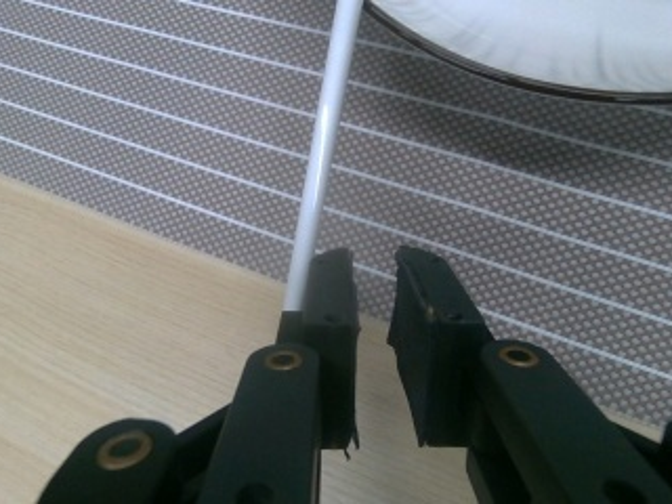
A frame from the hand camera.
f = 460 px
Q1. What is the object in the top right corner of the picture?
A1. It looks like a round white dish with a dark rim.

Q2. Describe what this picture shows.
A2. A black two-fingered gripper is over the edge of a light wood-grain surface and a grey mat with white stripes, with a thin white rod beside its left finger and part of a white dish at the top right.

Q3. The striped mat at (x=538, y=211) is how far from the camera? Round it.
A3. That's 12 cm.

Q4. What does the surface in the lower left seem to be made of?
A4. It seems to be made of light-coloured wood or a wood-look laminate.

